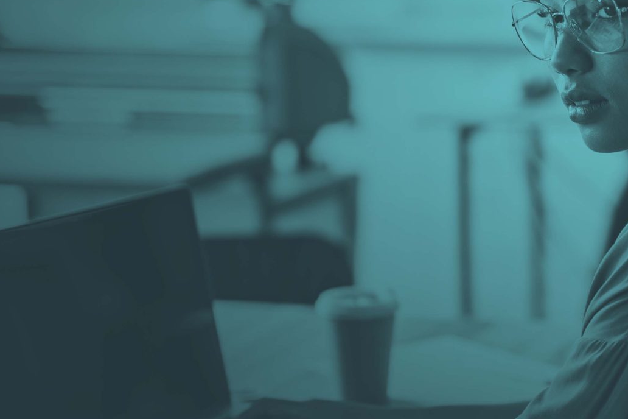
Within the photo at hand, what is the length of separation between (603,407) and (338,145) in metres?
5.27

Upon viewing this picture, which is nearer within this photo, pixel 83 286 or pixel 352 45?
pixel 83 286

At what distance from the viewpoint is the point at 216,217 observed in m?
4.88

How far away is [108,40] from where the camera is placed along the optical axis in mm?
5672

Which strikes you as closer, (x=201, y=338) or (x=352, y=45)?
(x=201, y=338)

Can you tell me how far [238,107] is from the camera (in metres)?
5.12

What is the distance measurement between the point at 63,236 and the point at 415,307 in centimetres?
351

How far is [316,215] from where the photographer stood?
16.8ft

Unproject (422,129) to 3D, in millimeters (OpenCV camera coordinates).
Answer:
(470, -348, 6161)

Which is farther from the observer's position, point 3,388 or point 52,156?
point 52,156

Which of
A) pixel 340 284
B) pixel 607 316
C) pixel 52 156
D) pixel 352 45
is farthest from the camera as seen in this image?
pixel 352 45

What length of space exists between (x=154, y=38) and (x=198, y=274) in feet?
14.3

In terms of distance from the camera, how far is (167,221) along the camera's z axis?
1366mm

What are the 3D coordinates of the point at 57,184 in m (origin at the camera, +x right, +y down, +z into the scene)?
(-0.54, -0.05, 2.97)

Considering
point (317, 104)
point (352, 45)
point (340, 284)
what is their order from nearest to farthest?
point (340, 284)
point (317, 104)
point (352, 45)

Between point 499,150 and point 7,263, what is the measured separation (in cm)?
477

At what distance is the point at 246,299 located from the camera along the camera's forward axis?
6.93ft

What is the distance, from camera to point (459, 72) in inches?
277

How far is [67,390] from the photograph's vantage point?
1207mm

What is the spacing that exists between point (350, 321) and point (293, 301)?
683mm

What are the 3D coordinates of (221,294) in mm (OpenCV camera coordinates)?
(-137, 126, 2106)

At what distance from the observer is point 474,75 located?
22.7 ft

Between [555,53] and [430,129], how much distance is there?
16.6ft
